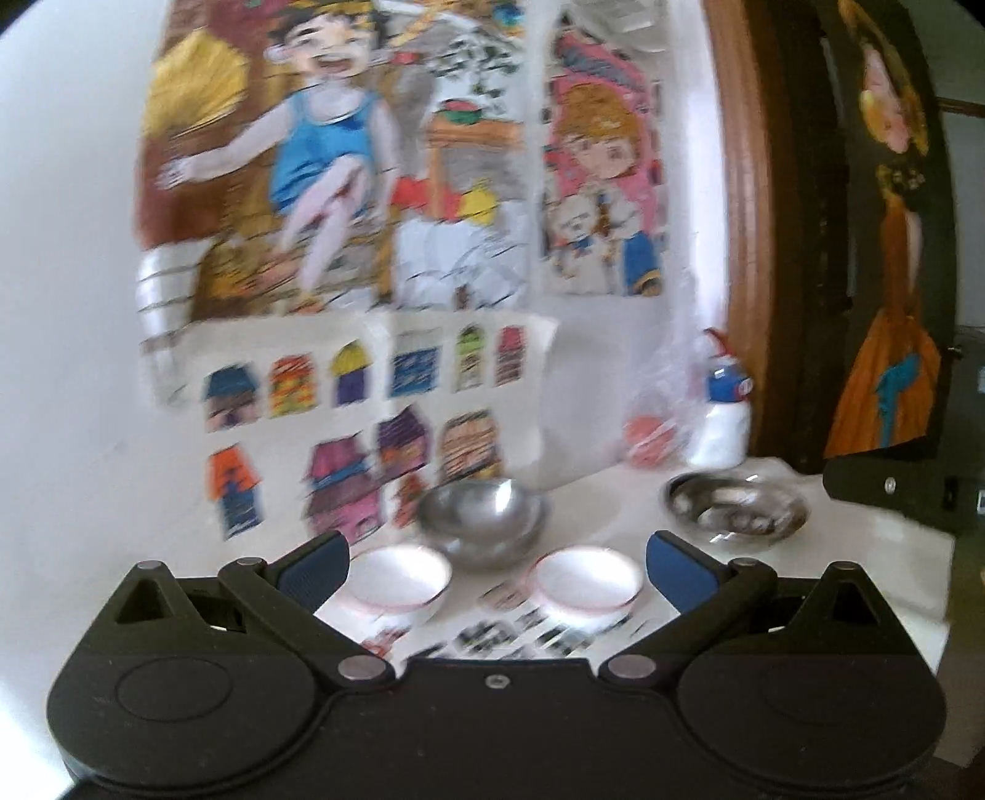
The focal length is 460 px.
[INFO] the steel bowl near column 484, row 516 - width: 11.6 centimetres
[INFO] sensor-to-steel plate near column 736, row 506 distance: 47.7 centimetres
